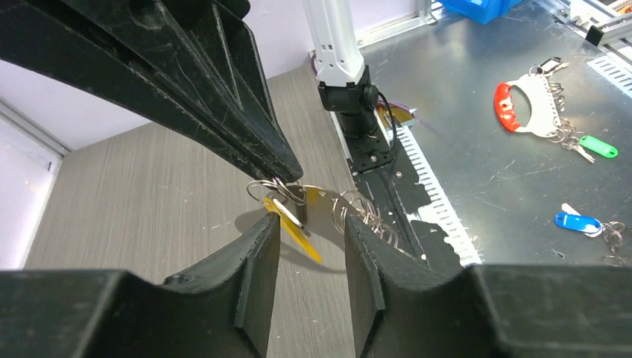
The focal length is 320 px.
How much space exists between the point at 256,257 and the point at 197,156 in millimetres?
675

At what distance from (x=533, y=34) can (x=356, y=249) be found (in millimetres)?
763

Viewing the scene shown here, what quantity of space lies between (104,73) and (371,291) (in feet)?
0.337

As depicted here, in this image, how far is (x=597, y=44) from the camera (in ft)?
1.927

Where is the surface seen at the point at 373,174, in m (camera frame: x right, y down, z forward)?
(0.101, -0.012, 0.563)

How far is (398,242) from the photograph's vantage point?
0.484 m

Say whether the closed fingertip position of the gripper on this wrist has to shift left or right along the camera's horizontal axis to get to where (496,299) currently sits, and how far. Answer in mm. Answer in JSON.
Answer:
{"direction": "right", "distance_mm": 21}

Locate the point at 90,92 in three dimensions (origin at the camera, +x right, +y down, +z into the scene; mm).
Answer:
(-73, -29, 103)

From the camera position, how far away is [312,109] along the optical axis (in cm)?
70.0

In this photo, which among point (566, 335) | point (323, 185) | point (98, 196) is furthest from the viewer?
point (98, 196)

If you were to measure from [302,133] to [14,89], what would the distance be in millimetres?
680

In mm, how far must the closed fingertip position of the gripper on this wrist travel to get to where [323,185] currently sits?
433

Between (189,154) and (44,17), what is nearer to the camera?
(44,17)

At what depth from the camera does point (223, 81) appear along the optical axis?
0.419 ft

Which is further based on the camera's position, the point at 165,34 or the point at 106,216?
the point at 106,216

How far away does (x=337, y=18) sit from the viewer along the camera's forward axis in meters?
0.411

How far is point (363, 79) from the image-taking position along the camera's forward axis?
0.499 m

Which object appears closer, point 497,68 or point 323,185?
point 323,185

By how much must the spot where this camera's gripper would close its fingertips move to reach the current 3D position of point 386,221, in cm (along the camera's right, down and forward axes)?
(11.4, 4.7, 35.9)

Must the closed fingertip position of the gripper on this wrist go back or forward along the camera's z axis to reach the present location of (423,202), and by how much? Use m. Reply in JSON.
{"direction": "forward", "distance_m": 0.359}

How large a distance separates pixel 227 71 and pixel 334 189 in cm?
45.1

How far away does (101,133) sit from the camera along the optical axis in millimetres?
863

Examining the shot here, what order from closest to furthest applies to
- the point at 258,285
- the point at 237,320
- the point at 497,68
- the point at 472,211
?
the point at 237,320 < the point at 258,285 < the point at 472,211 < the point at 497,68

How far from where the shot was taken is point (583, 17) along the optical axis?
2.063ft

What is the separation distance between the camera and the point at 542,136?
51.4 cm

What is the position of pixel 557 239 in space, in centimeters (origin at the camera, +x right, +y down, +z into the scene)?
(32.5, 7.8, 42.7)
